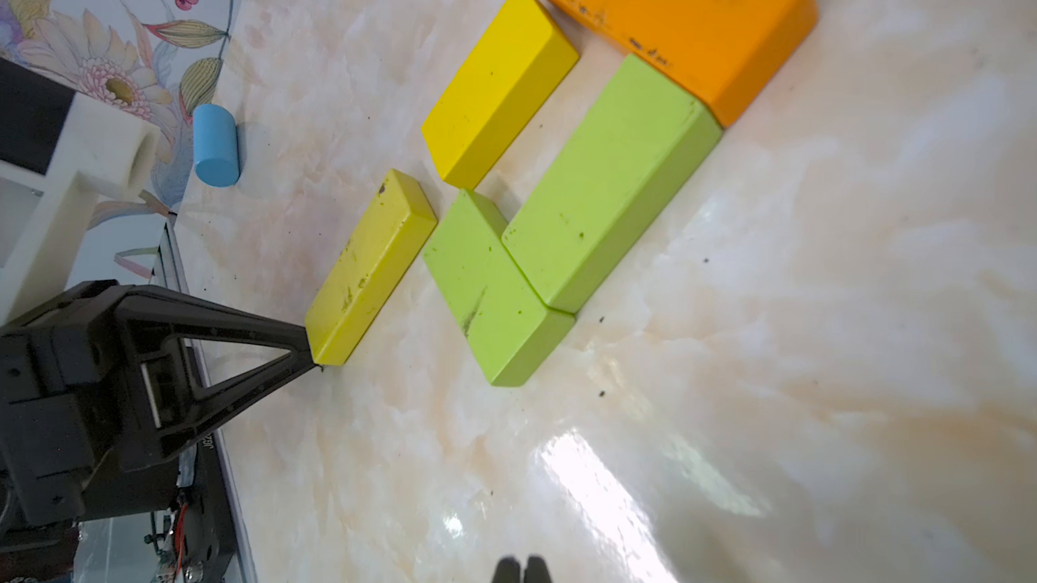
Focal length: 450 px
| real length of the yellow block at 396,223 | 93 millimetres |
